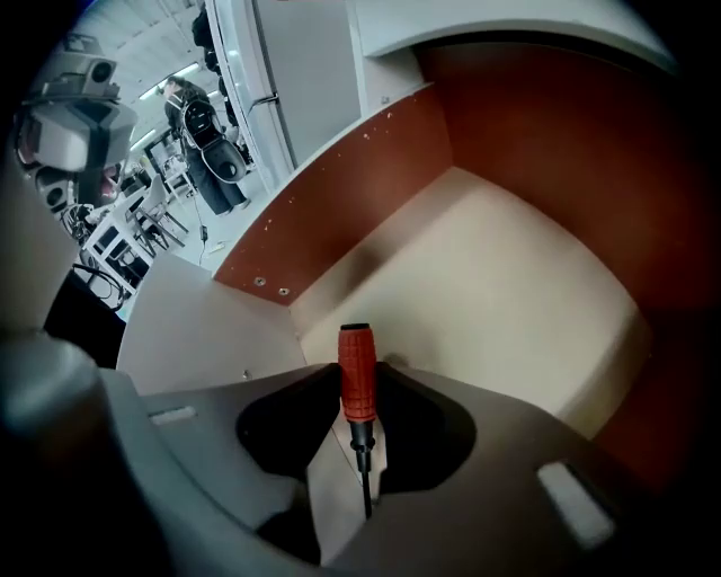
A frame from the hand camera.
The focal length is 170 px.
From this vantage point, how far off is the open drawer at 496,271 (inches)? About 4.5 inches
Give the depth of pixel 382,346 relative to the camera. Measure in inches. About 5.4 inches
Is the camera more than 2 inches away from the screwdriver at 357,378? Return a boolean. True
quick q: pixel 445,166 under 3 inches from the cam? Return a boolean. False
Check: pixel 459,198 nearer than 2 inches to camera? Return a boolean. False
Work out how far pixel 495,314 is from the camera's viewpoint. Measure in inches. About 4.2 inches
